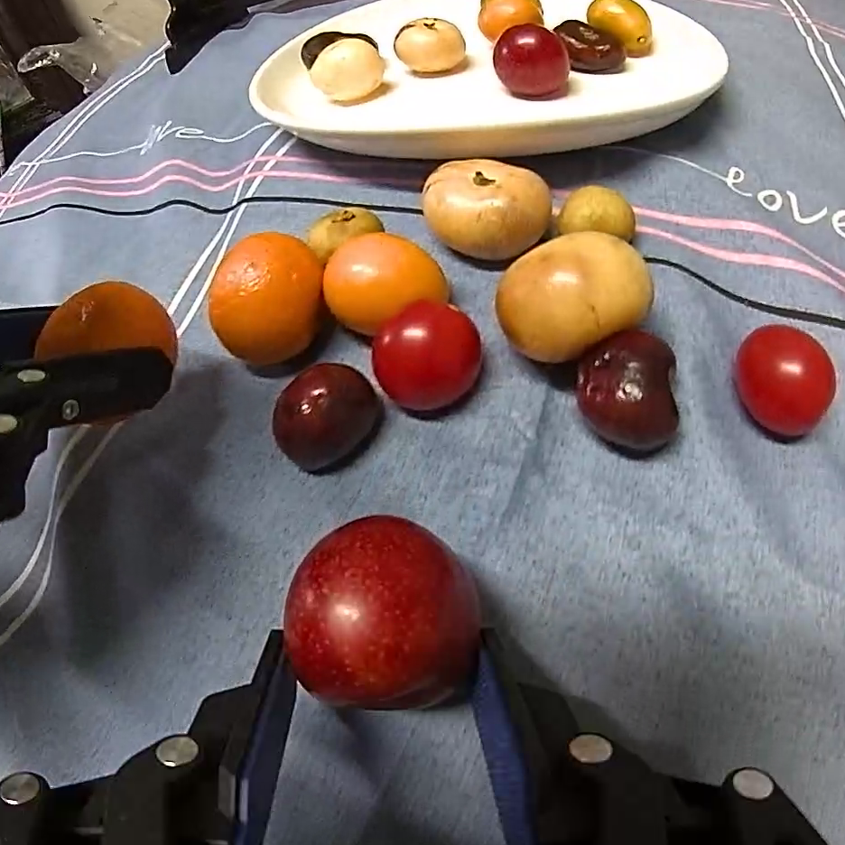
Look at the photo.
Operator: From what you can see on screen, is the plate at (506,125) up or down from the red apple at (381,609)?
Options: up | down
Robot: up
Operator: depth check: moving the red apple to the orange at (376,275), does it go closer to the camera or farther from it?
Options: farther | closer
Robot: farther
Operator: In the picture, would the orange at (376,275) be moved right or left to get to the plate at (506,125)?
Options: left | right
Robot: right
